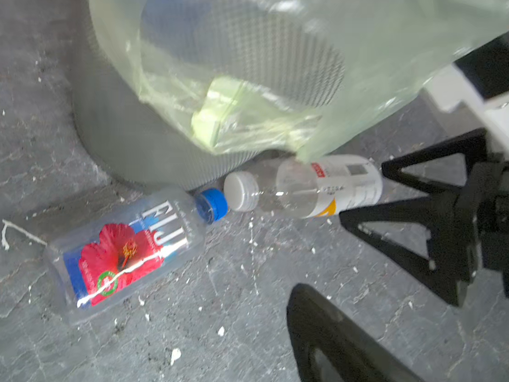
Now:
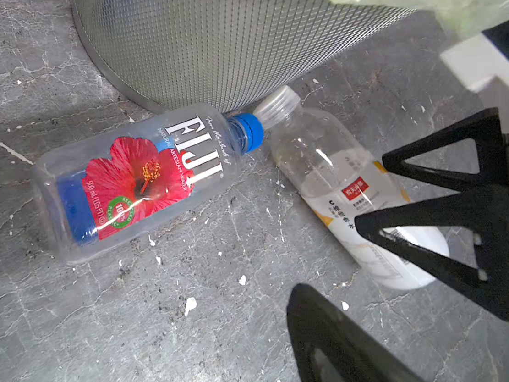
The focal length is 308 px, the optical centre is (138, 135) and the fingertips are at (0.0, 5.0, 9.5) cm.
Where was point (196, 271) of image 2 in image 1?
[180, 326]
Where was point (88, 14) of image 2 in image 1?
[84, 122]
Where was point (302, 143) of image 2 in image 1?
[279, 193]
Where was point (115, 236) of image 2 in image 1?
[105, 301]
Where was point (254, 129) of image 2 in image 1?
[218, 202]
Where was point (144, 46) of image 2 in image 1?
[125, 146]
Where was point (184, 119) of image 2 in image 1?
[156, 204]
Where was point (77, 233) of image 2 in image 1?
[76, 301]
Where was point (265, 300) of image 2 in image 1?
[242, 348]
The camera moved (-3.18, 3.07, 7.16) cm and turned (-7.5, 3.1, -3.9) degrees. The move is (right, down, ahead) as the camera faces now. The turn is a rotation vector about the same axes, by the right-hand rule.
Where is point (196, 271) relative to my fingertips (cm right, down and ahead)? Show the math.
Same point in image 1: (180, 326)
Lens distortion: small
Without the rotation = (180, 326) rotated by (7.5, -3.1, 3.9) degrees = (150, 275)
Disparity in x = 150 - 196 = -46 px
Pixels from centre = 150 - 138 = 12 px
Depth = (focal length × move right - pixels from centre × move ahead) / disparity = (308 × (-3.18) - 12 × 7.16) / (-46) = (-979.44 - 85.92) / (-46) = -1065.36 / (-46) = 23.2 cm
Right of the camera ≈ 4.3 cm
Down from the camera ≈ 9.6 cm
From the fingertips = (right, down, depth) - fingertips = (4.3, 9.6, 23.2) - (0.0, 5.0, 9.5) = (4.3, 4.6, 13.7) cm
Would closing now pinch that exact spot? no
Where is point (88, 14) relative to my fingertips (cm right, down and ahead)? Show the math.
Same point in image 1: (84, 122)
Lens distortion: small, but non-square pixels can throw off triangulation
Depth by eye ≈ 24.3 cm
Right of the camera ≈ -4.0 cm
Down from the camera ≈ -8.9 cm
From the fingertips = (right, down, depth) - fingertips = (-4.0, -8.9, 24.3) - (0.0, 5.0, 9.5) = (-4.0, -13.9, 14.8) cm
Would closing now pinch that exact spot? no
